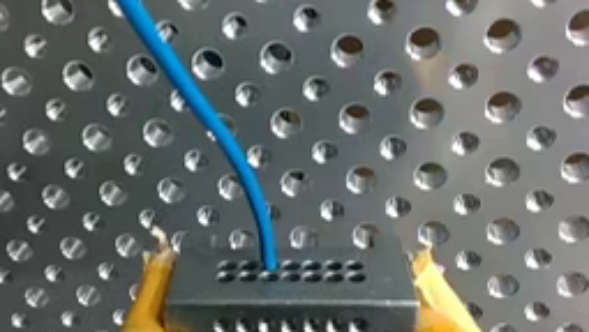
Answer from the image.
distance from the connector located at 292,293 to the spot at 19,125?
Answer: ~0.138 m
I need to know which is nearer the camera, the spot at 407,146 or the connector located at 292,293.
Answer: The connector located at 292,293
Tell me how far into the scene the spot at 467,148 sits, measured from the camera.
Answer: ~0.202 m
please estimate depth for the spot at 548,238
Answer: ~0.210 m
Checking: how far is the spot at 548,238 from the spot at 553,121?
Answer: ~0.038 m
